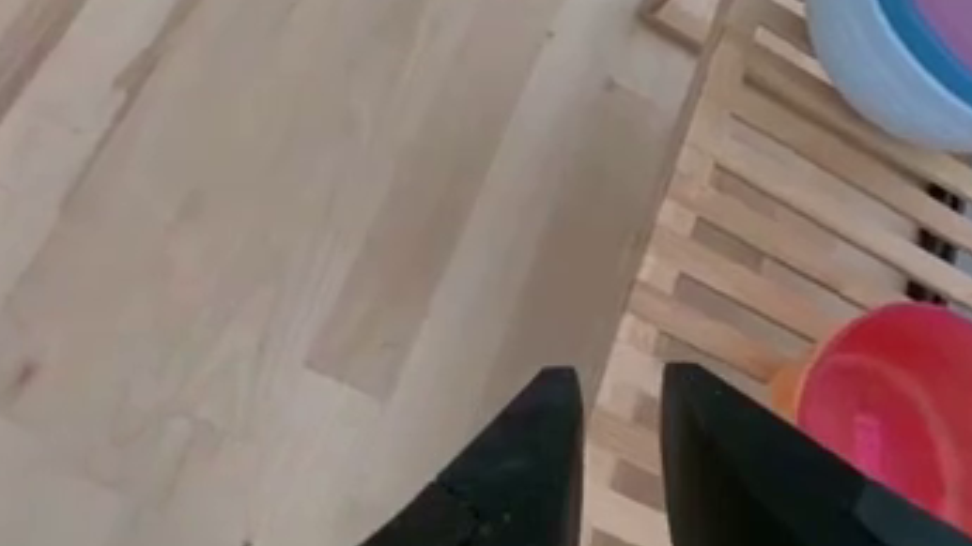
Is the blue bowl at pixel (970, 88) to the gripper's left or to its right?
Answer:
right
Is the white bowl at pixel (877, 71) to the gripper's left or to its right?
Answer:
right
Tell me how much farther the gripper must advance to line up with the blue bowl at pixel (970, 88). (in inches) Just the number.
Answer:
10
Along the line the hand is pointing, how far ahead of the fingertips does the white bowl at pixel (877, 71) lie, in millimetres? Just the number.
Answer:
270
